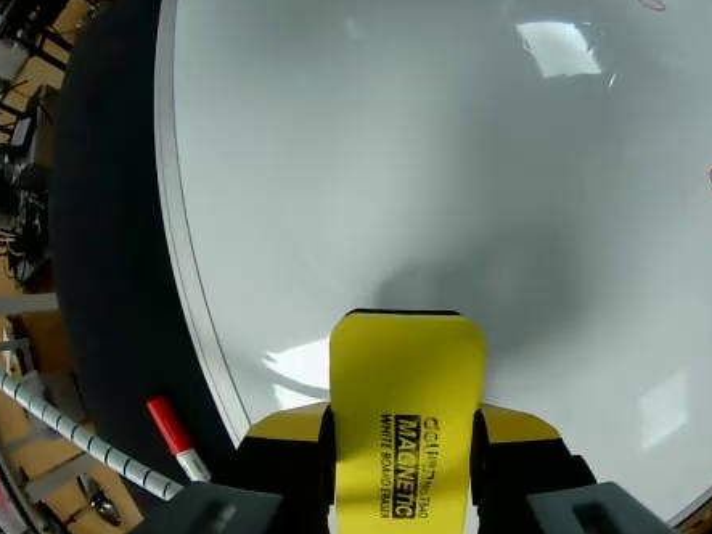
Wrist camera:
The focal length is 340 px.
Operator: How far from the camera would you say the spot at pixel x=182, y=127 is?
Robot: Around 17.6 centimetres.
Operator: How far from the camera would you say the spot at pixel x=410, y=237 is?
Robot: Around 15.4 centimetres.
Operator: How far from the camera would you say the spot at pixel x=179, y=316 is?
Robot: Around 17.6 centimetres.
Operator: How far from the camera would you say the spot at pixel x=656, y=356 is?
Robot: Around 13.2 centimetres.
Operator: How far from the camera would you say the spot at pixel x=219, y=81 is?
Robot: Around 17.3 centimetres.
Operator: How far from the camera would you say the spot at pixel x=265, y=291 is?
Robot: Around 16.5 centimetres.
